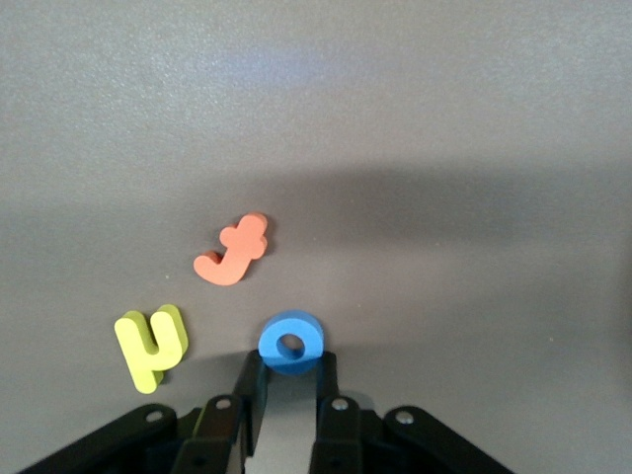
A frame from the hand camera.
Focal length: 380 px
Based on this photo, what's the distance between the surface at (x=107, y=410) and the surface at (x=10, y=315)? Report lengths in centimetres.
around 5.5 cm
What is the distance between the camera and the surface at (x=10, y=315)? Report lengths in centimetres.
around 15.2 cm
What distance is the surface at (x=107, y=410) from the camera at? Report lengths in centimetres.
around 16.3 cm
Is the surface at (x=345, y=422) nearer to the camera than the surface at (x=64, y=432), or the other way round?
the surface at (x=345, y=422)
